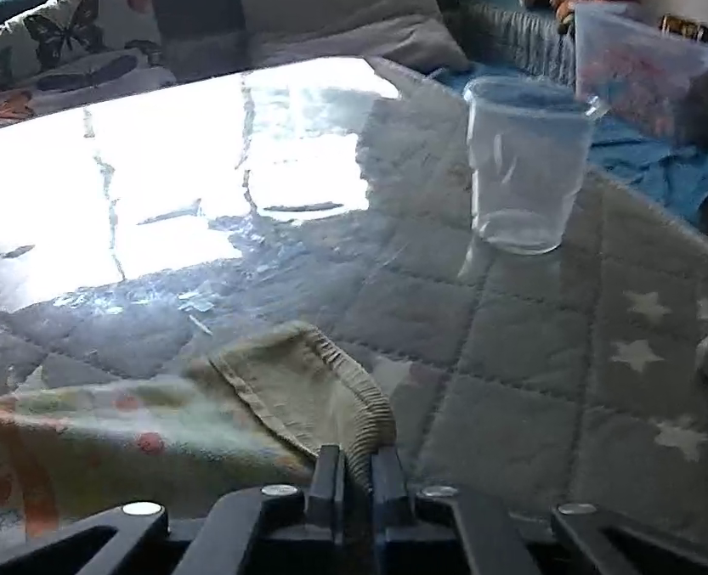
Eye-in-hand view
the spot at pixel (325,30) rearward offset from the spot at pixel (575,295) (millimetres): 1420
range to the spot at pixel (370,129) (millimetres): 438
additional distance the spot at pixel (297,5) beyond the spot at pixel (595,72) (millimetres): 312
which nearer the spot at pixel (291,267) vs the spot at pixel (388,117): spot at pixel (291,267)
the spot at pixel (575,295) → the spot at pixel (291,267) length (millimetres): 130
